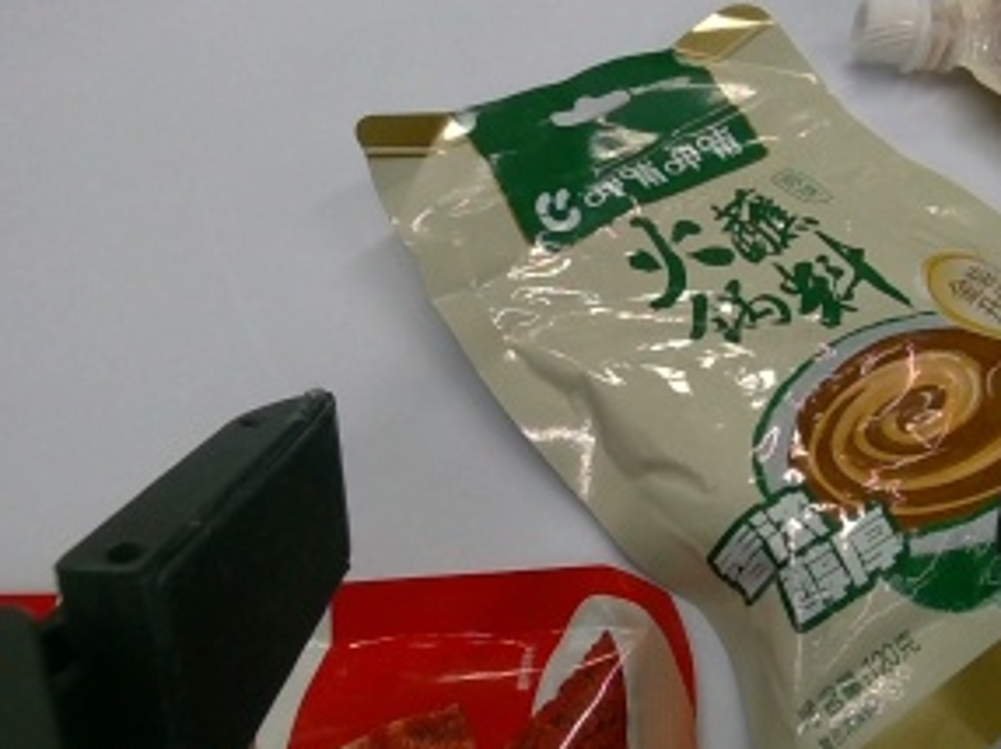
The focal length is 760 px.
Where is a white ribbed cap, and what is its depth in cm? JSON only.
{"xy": [894, 19], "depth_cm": 21.2}
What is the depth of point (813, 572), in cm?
12.4
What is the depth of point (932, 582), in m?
0.13
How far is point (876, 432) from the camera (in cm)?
13.9
